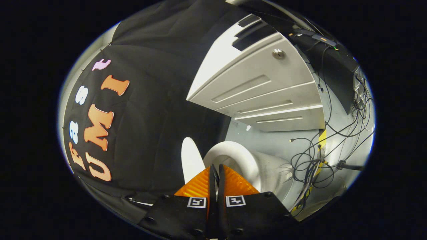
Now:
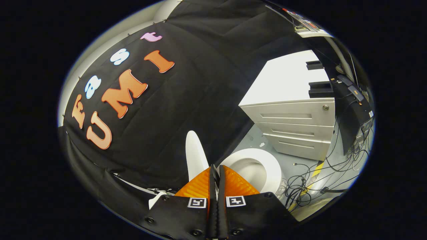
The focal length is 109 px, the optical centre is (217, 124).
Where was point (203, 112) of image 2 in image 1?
[175, 117]
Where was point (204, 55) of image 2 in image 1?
[154, 61]
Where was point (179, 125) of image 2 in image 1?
[157, 138]
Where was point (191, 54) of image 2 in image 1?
[141, 66]
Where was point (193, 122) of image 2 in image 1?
[171, 131]
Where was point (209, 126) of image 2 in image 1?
[189, 128]
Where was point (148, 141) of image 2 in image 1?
[138, 163]
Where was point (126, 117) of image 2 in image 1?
[110, 148]
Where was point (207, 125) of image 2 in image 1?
[185, 127]
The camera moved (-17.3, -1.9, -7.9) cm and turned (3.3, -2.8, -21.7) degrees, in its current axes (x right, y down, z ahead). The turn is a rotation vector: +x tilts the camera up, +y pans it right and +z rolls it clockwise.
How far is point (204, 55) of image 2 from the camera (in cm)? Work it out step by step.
In image 1: (154, 61)
Lens distortion: too large to triangulate
Depth ≈ 103.8 cm
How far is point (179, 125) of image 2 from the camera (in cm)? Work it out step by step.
In image 1: (157, 138)
Lens distortion: too large to triangulate
Depth ≈ 103.9 cm
